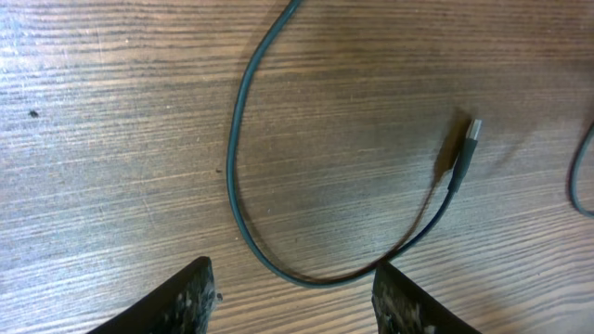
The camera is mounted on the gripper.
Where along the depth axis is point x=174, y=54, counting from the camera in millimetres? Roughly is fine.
137 millimeters
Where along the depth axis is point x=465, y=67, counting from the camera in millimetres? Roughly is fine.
185 millimeters
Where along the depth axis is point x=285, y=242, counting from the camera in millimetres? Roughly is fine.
187 millimeters
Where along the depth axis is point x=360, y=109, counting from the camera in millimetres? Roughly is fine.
173 millimeters
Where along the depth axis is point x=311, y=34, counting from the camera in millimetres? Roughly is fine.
152 millimeters
